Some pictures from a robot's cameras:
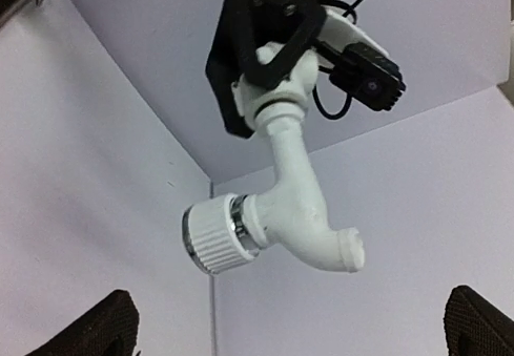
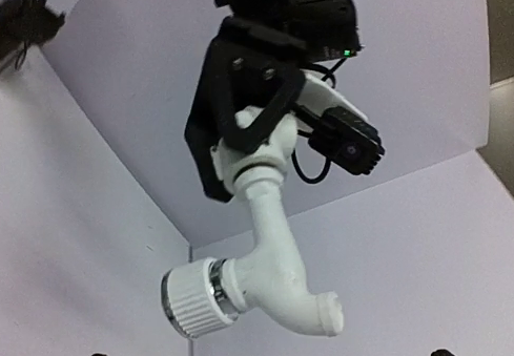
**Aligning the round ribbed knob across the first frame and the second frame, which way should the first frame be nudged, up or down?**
Down

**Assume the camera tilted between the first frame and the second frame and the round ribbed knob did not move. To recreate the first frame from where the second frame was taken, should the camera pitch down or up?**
Down

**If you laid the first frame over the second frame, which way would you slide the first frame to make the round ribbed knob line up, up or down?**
Down

